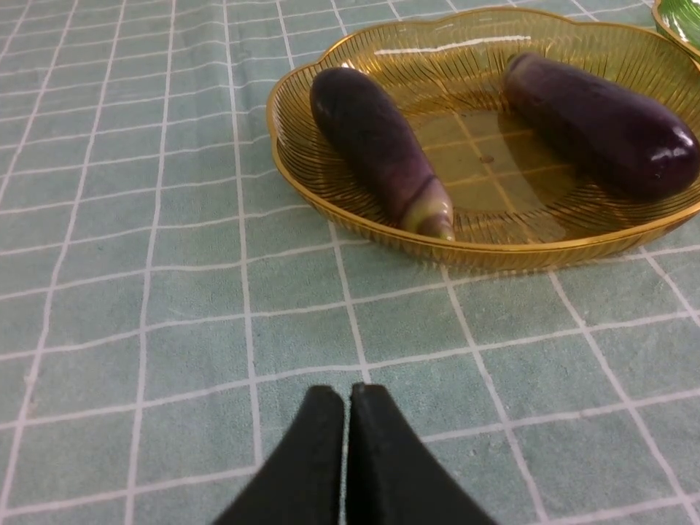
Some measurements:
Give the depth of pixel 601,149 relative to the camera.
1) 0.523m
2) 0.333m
2
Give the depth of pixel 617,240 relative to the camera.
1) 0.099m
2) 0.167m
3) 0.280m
3
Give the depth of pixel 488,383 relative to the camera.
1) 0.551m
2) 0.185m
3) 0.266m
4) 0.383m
3
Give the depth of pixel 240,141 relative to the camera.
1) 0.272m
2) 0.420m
2
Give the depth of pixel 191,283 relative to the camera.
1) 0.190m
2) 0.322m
2
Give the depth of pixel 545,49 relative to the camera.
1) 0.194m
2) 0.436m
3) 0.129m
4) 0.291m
2
